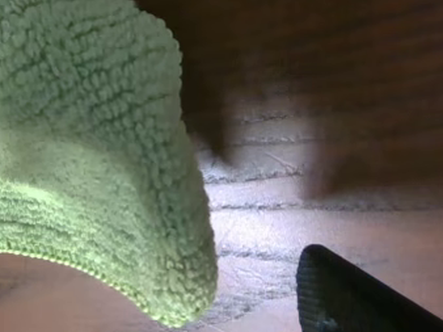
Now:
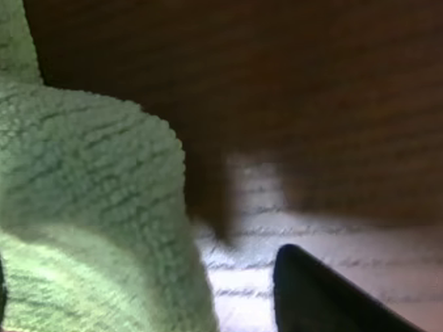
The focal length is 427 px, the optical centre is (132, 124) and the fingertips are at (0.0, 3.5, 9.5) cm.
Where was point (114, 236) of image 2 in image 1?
[105, 137]
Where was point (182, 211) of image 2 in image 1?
[178, 115]
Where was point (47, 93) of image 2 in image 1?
out of view
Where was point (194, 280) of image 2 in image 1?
[189, 185]
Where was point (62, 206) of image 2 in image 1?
[47, 103]
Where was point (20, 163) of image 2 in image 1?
out of view
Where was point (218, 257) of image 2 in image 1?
[217, 172]
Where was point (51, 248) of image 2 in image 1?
[39, 162]
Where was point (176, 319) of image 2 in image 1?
[170, 226]
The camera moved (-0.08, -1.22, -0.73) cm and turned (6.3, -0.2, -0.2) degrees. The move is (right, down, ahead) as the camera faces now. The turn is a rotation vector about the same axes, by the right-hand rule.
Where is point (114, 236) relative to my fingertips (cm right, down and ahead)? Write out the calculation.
Match in image 1: (105, 137)
Lens distortion: small
With the camera's turn undone = (105, 137) rotated by (-6.3, 0.2, 0.2) degrees = (106, 184)
Parallax in y = 184 - 236 = -52 px
Pixels from centre = 184 - 124 = 60 px
Depth = (focal length * move down - pixels from centre * move ahead) / parallax = (427 * (-1.22) - 60 * (-0.73)) / (-52) = (-520.94 - (-43.8)) / (-52) = -477.14 / (-52) = 9.2 cm
Right of the camera = (x - centre x) * depth / focal length = (114 - 132) * 9.2 / 427 = -0.4 cm
Down from the camera = (y - centre y) * depth / focal length = (236 - 124) * 9.2 / 427 = 2.4 cm
From the fingertips = (right, down, depth) - fingertips = (-0.4, 2.4, 9.2) - (0.0, 3.5, 9.5) = (-0.4, -1.1, -0.3) cm
Between the fingers? maybe
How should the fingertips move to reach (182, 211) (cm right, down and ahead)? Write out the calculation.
Match in image 1: (178, 115)
Lens distortion: small
With the camera's turn undone = (178, 115) rotated by (-6.3, 0.2, 0.2) degrees = (180, 162)
Parallax in y = 162 - 211 = -49 px
Pixels from centre = 162 - 124 = 38 px
Depth = (focal length * move down - pixels from centre * move ahead) / parallax = (427 * (-1.22) - 38 * (-0.73)) / (-49) = (-520.94 - (-27.74)) / (-49) = -493.2 / (-49) = 10.1 cm
Right of the camera = (x - centre x) * depth / focal length = (182 - 132) * 10.1 / 427 = 1.2 cm
Down from the camera = (y - centre y) * depth / focal length = (211 - 124) * 10.1 / 427 = 2.1 cm
From the fingertips = (right, down, depth) - fingertips = (1.2, 2.1, 10.1) - (0.0, 3.5, 9.5) = (1.2, -1.4, 0.6) cm
Between the fingers? maybe
